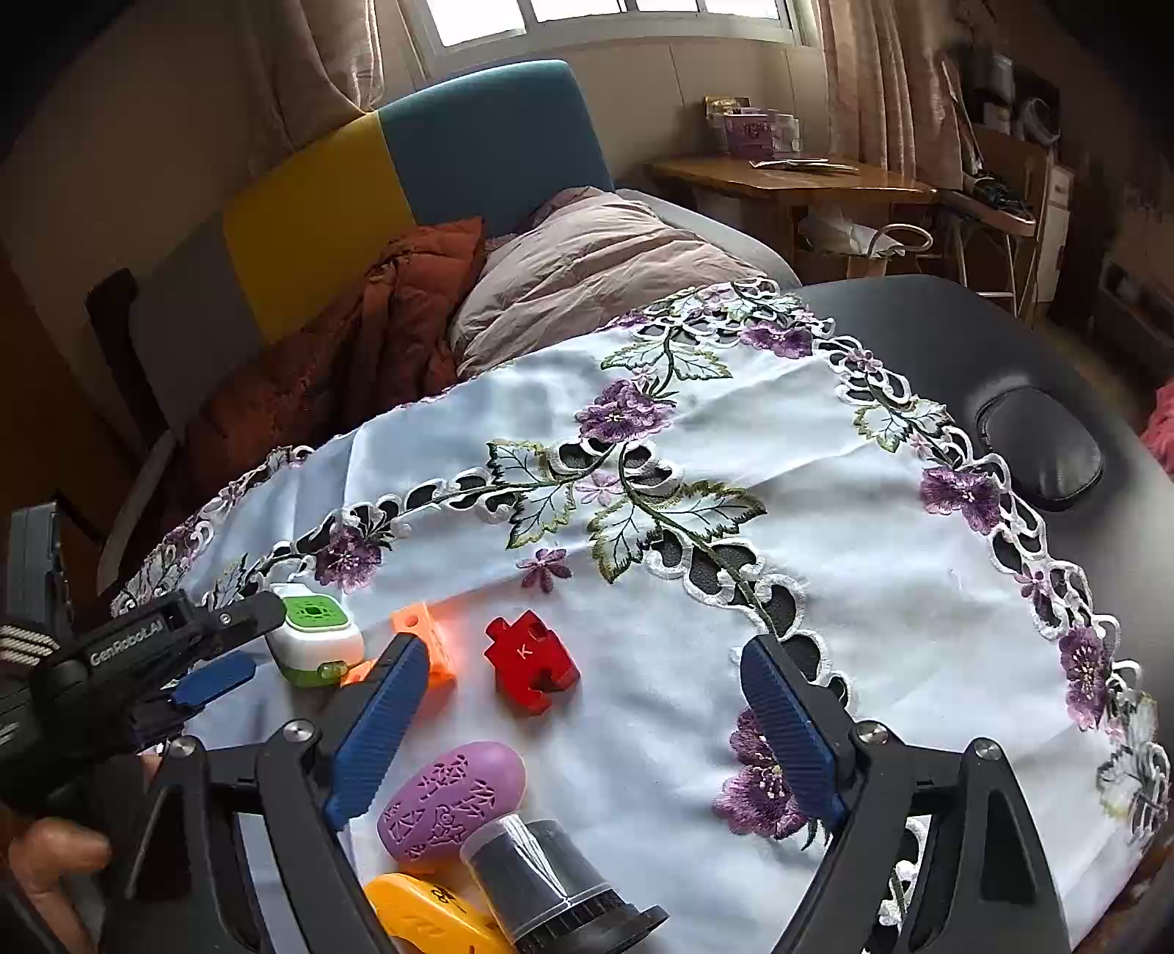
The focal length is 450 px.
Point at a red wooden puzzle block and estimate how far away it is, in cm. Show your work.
Pixel: (532, 664)
Opposite edges: (497, 686), (554, 632)
Size in the image = sqrt((554 - 497)^2 + (686 - 632)^2) = 79 px
Real size: about 3.5 cm
Distance from the camera = focal length * real size / size in the image = 450 * 3.5 / 79 = 19.9 cm
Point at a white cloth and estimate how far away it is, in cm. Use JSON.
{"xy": [939, 647], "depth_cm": 15.4}
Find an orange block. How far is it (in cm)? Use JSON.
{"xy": [413, 621], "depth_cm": 21.5}
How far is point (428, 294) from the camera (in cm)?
51.8
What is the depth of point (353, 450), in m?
0.336
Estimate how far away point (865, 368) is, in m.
0.279
